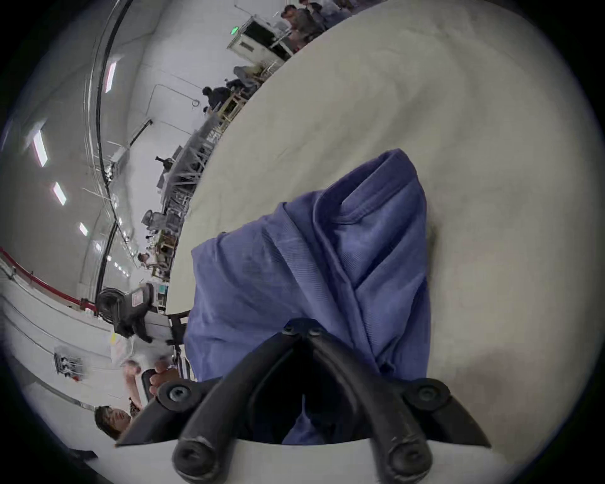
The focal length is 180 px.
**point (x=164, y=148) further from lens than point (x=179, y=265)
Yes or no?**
Yes.

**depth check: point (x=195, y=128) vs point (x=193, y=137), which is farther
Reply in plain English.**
Probably point (x=195, y=128).

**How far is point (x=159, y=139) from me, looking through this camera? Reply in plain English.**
Looks like 6.09 m.

